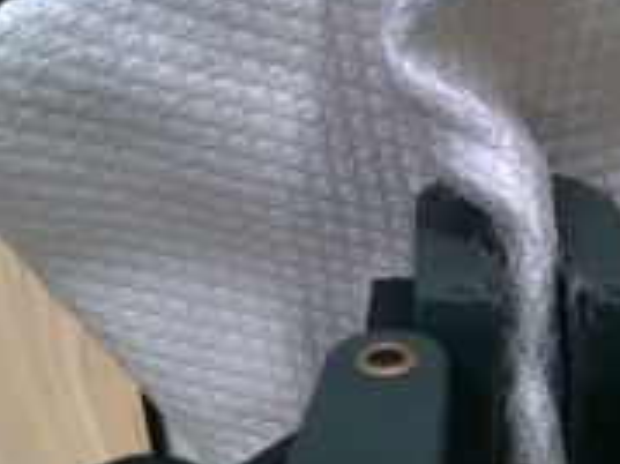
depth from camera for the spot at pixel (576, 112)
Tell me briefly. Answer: About 9.2 cm from the camera.
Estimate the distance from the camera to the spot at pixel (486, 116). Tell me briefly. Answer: Roughly 8.6 cm.
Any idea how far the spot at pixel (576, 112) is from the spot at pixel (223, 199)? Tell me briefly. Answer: Best guess: 4.7 cm.
